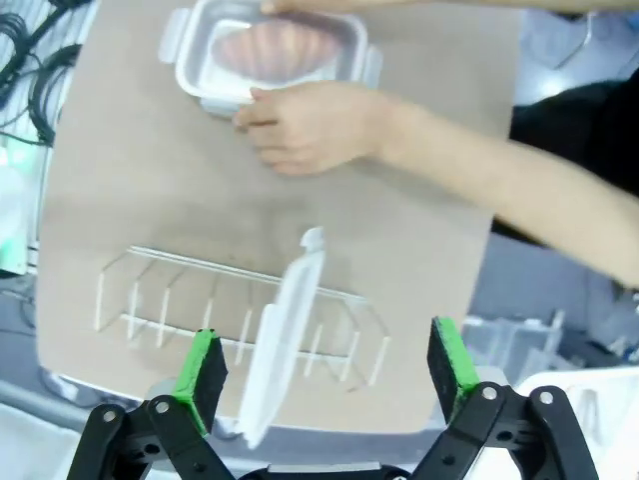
Operator: please estimate depth for pixel column 596, row 434
(in cm) Leave out the unit.
Robot: 64.2
Operator: Depth check: is pixel column 275, row 455 in front of pixel column 326, row 240 from the camera's point of view? Reply YES or NO.
Robot: NO
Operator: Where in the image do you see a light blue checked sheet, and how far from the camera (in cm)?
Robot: not in frame
Operator: From the camera's point of view, which is nearer: pixel column 481, row 330 or the rack at column 150, row 301?
Robot: rack at column 150, row 301
